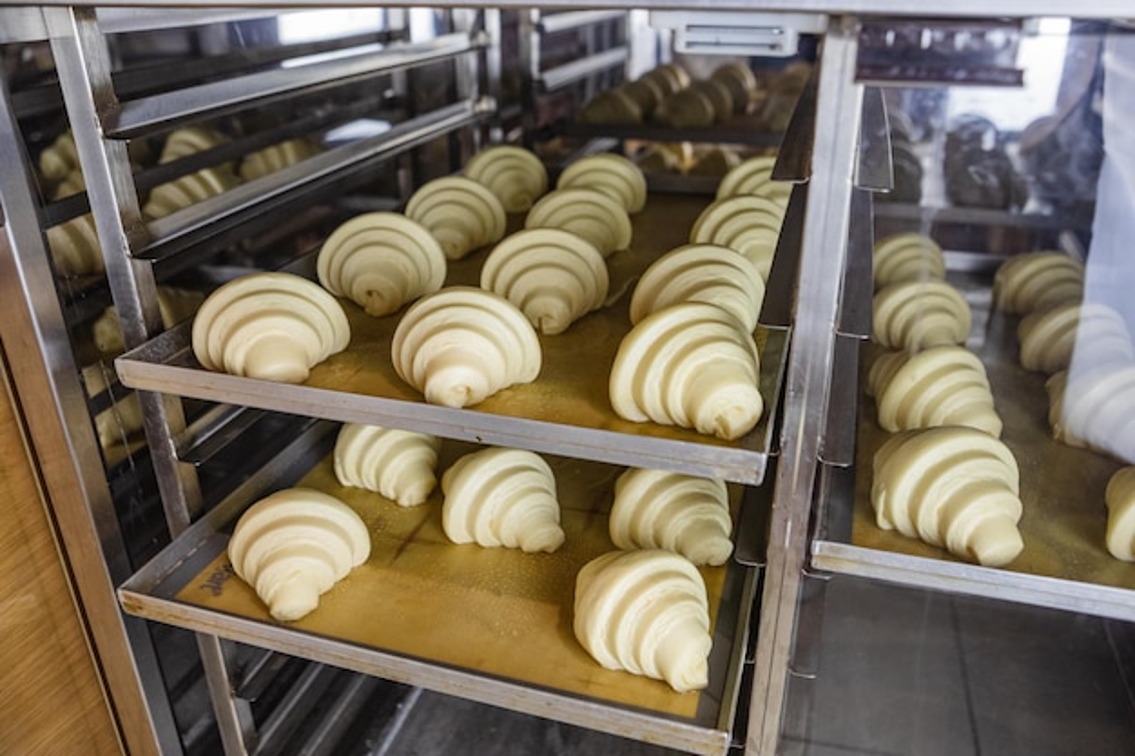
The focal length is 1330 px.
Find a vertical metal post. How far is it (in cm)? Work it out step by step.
Position in the image: (805, 378)
Edges: (762, 753), (849, 19)
Size in the image = sqrt((849 - 762)^2 + (753 - 19)^2) = 739 px
True size ≈ 43.2 cm
Distance = focal length * true size / size in the image = 1330 * 43.2 / 739 = 77.7 cm
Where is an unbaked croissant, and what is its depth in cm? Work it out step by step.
Position in the image: (269, 327)
Edges: (193, 332), (347, 323)
Size in the image = sqrt((347 - 193)^2 + (332 - 323)^2) = 154 px
True size ≈ 10.3 cm
Distance = focal length * true size / size in the image = 1330 * 10.3 / 154 = 89.0 cm
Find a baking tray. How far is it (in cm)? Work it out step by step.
Position in the image: (508, 412)
Edges: (122, 379), (780, 379)
Size in the image = 780 - 122 = 658 px
True size ≈ 42.9 cm
Distance = focal length * true size / size in the image = 1330 * 42.9 / 658 = 86.7 cm
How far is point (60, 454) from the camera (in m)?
0.90
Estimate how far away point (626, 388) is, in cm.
82.2
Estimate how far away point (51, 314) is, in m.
0.86
